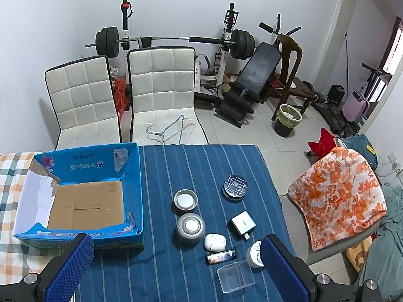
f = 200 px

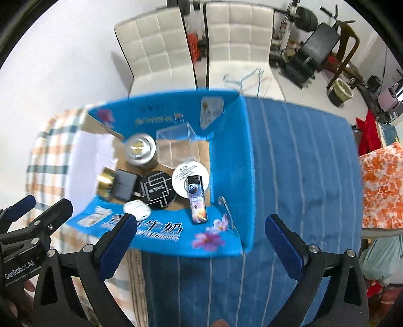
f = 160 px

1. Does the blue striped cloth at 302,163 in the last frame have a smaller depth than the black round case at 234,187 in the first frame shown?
Yes
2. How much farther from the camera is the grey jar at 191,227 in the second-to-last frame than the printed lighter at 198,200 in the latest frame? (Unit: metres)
0.225 meters
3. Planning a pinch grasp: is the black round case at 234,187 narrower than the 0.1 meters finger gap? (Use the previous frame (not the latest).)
Yes
